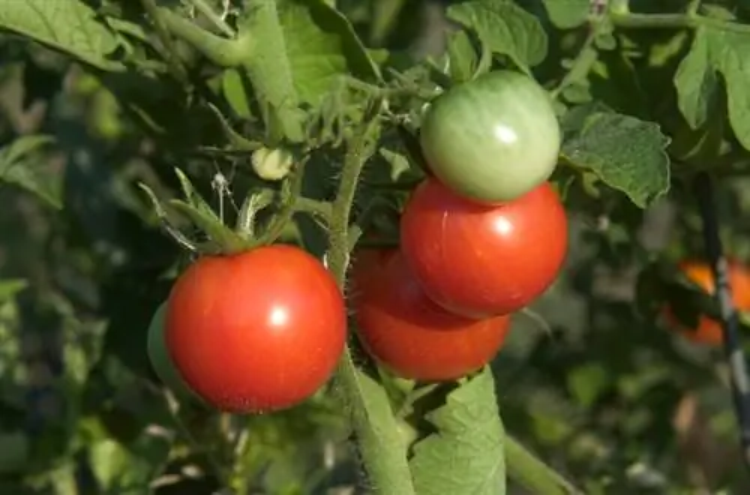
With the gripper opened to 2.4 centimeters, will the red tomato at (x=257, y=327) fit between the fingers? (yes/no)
No.
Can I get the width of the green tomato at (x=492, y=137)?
About 3.7 centimeters.
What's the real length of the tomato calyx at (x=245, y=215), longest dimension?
About 4.7 centimeters.
